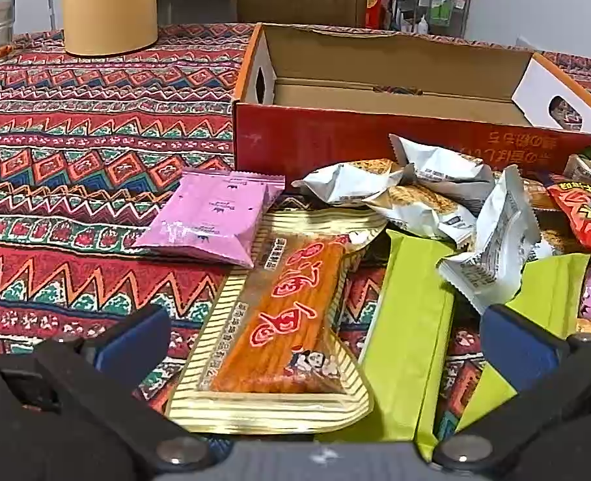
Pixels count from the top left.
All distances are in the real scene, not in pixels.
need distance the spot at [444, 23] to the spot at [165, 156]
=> 189 centimeters
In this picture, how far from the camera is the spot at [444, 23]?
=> 189 centimeters
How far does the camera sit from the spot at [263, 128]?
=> 32 centimeters
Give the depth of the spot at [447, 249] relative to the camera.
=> 26 centimeters
